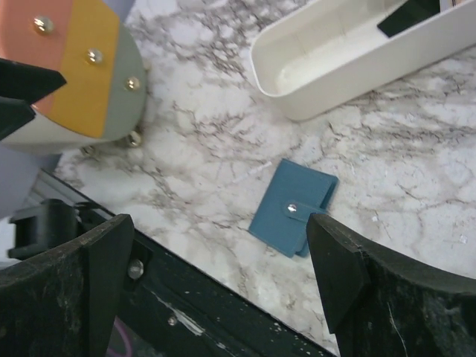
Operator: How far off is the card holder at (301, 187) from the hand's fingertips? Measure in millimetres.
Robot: approx. 253 millimetres
